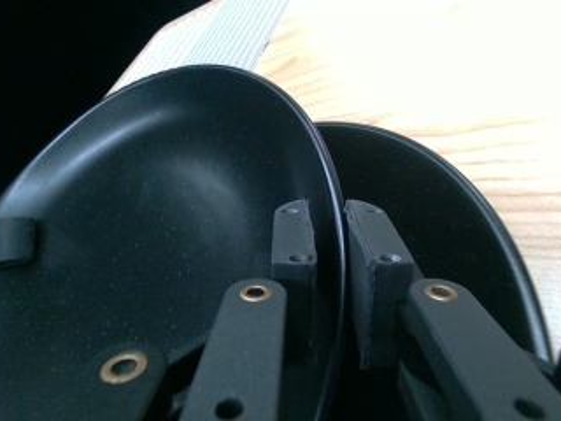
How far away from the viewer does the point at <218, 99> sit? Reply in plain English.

The camera is 18.0 cm from the point at <218, 99>.

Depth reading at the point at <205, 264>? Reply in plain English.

Roughly 16.9 cm.

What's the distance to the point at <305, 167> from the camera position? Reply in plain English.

The camera is 13.4 cm from the point at <305, 167>.

